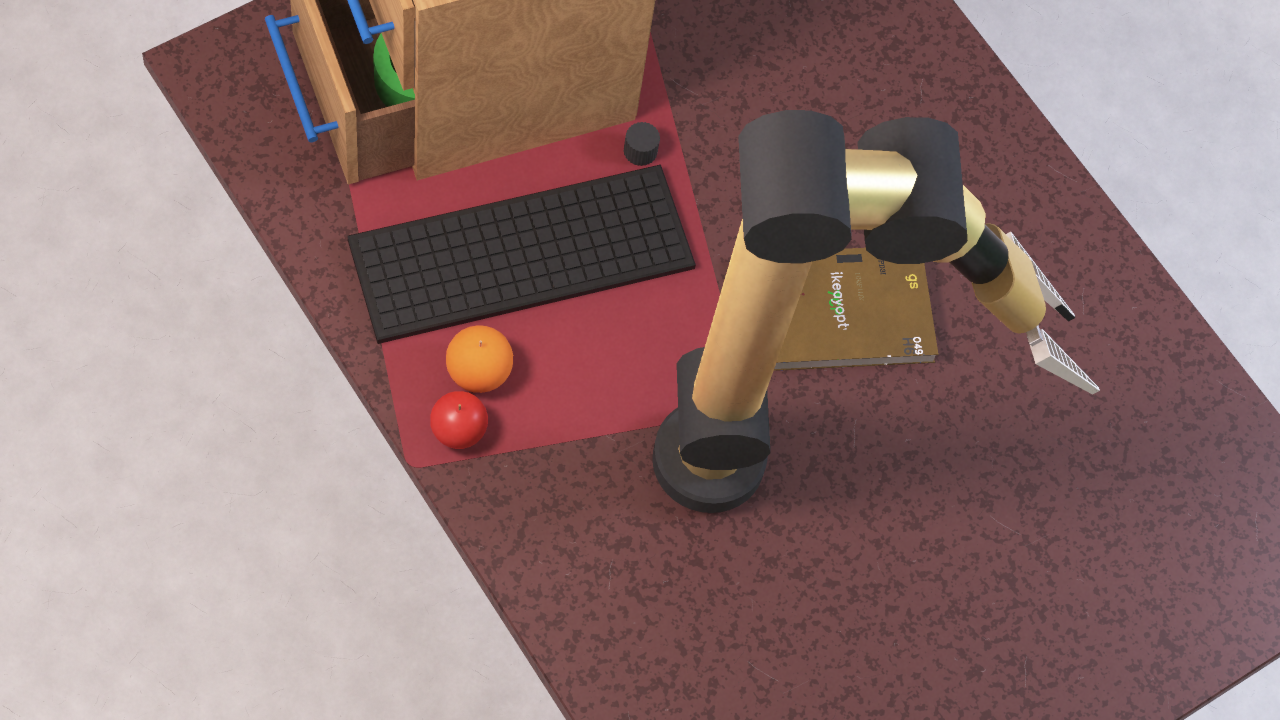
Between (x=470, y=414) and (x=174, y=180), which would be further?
(x=174, y=180)

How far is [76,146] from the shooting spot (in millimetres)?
3756

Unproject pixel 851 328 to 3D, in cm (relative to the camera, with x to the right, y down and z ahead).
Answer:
(22.9, -3.4, 275.7)

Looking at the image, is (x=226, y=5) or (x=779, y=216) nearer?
(x=779, y=216)

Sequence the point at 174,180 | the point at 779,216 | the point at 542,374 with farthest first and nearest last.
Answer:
1. the point at 174,180
2. the point at 542,374
3. the point at 779,216

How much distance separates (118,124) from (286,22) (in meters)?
1.071

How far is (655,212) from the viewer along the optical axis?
9.191 feet

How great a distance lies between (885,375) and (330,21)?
737 millimetres

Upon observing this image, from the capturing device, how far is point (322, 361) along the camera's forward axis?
11.948 ft

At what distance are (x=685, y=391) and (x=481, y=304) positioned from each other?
0.298 meters

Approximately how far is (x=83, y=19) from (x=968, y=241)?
198.7 centimetres

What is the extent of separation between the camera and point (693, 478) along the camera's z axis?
8.698ft

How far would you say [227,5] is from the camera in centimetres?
388.0

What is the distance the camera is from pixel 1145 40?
399.3 cm

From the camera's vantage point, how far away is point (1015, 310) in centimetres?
233.5

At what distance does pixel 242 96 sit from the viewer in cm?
284.1

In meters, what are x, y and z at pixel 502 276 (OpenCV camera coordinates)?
(-0.149, -0.090, 2.752)
